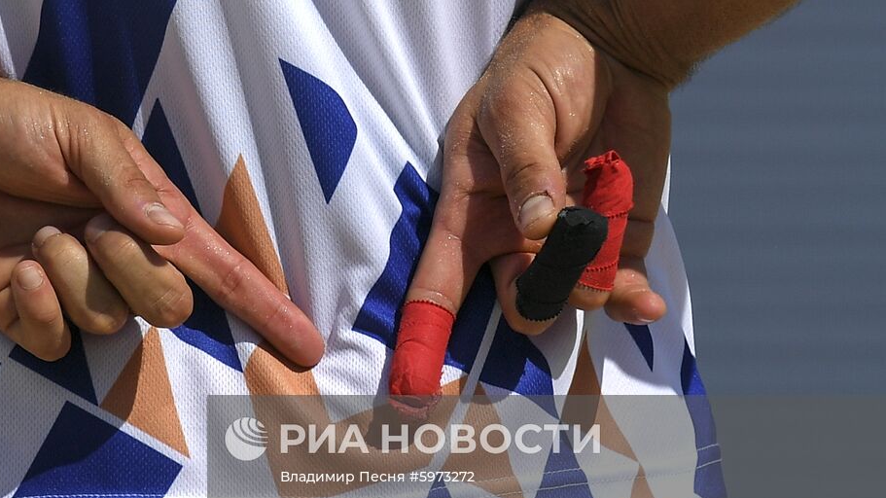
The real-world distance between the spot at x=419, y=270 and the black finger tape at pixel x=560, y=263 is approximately 2.4 in.
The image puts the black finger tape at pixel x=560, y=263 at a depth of 31.4 in.
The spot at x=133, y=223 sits 31.5 in from the camera.
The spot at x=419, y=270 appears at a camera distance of 32.9 in.
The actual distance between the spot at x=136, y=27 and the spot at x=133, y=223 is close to 3.4 in.
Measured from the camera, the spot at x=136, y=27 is 33.2 in away.
